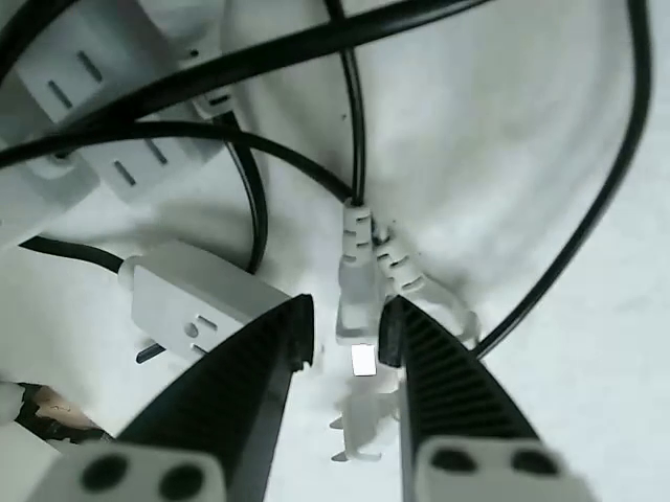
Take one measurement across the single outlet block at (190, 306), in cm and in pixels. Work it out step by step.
Physical size ≈ 3.3 cm
Edges: (166, 349), (219, 258)
Apparent size = sqrt((219 - 166)^2 + (349 - 258)^2) = 105 px
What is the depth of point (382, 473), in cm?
20.6
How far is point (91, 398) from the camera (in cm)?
21.9
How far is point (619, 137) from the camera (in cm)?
11.1
